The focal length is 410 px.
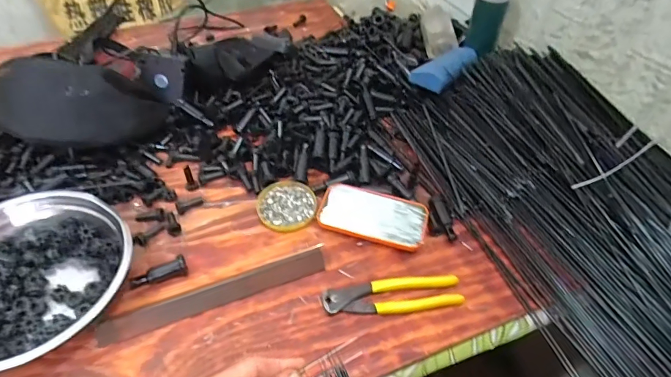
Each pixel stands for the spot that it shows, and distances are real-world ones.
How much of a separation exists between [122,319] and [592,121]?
70.8 cm

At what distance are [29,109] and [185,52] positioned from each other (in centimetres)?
24.5

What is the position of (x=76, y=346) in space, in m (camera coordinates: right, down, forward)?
(-0.286, 0.173, 0.449)

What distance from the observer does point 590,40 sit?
685 millimetres

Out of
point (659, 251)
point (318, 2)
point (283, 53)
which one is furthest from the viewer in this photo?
point (318, 2)

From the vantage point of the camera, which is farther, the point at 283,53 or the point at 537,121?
the point at 283,53

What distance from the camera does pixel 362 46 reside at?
0.831 m

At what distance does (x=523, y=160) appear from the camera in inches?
24.97

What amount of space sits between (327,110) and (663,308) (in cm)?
52.7

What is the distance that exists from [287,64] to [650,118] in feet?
1.973

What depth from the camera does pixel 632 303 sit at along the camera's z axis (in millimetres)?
514

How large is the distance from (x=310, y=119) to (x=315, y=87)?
0.075 m

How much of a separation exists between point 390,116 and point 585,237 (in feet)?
1.136

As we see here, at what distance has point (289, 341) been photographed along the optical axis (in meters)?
0.465

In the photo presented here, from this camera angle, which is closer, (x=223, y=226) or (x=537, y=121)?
(x=223, y=226)

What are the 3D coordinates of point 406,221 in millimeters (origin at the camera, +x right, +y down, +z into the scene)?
(98, 45, 574)

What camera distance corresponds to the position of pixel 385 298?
1.644ft

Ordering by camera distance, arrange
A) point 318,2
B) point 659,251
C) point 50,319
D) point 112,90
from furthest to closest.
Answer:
point 318,2 → point 112,90 → point 659,251 → point 50,319

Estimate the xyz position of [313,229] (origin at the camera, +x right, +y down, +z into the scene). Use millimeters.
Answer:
(-31, 57, 568)

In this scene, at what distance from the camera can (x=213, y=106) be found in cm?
70.5

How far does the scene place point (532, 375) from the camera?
3.524ft

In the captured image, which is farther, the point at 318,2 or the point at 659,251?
the point at 318,2

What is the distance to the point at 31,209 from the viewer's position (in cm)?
48.3
